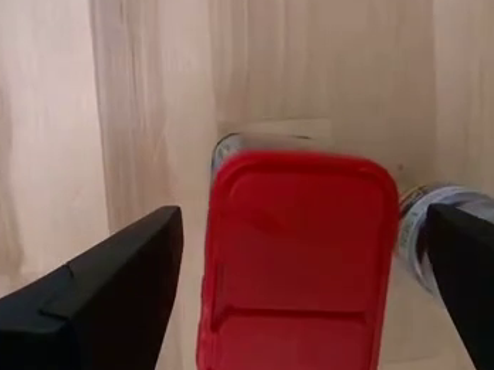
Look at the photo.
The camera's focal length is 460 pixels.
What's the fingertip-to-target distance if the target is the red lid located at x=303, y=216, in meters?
0.003 meters
